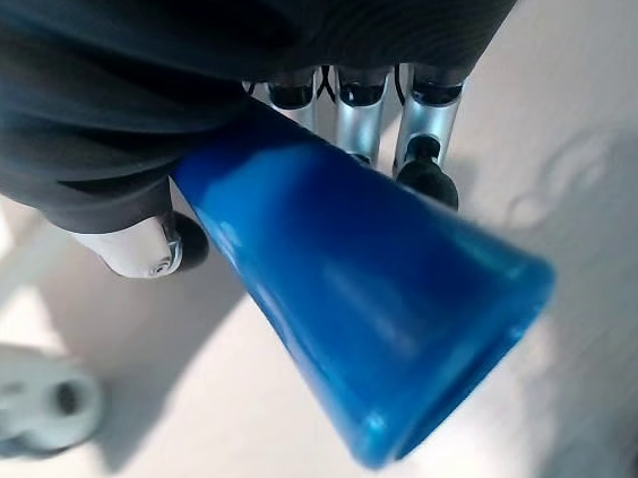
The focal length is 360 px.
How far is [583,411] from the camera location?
30.1cm

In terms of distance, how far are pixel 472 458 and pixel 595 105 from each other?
0.38 metres

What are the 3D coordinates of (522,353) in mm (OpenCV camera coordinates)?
(187, 106, 333)

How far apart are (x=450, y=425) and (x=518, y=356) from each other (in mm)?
90

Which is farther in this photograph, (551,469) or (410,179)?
(551,469)

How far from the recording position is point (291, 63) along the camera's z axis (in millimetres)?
75

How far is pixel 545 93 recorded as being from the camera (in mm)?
422

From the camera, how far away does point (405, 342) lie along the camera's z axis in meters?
0.06

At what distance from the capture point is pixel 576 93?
408mm

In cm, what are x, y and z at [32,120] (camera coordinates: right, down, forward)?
(-5.1, -2.1, 6.3)

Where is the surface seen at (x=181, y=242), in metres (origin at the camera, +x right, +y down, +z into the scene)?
(-0.048, 0.001, 0.124)

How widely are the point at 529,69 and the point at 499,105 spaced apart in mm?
58

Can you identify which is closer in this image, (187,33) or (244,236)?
(187,33)

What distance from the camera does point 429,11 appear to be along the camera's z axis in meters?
0.07

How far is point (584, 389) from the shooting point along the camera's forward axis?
30.6cm

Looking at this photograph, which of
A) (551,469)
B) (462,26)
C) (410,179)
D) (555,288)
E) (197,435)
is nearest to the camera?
(462,26)

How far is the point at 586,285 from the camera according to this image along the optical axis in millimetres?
334

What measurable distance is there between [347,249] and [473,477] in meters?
0.34

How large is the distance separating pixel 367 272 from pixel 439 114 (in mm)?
82

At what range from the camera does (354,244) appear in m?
0.07

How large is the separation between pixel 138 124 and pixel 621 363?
39.2cm

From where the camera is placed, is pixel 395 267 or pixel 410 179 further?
pixel 410 179

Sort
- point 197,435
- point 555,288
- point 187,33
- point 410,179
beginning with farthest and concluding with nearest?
1. point 197,435
2. point 555,288
3. point 410,179
4. point 187,33
